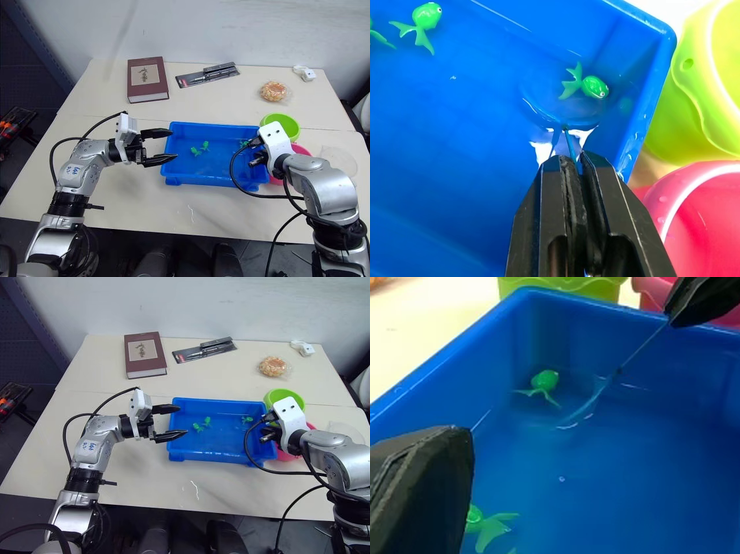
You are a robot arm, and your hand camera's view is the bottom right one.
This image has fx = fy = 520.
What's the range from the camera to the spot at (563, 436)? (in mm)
333
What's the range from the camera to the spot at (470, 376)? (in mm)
303
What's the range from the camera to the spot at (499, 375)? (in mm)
342
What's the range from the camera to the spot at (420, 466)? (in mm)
72
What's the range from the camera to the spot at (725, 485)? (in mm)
292
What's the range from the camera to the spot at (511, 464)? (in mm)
308
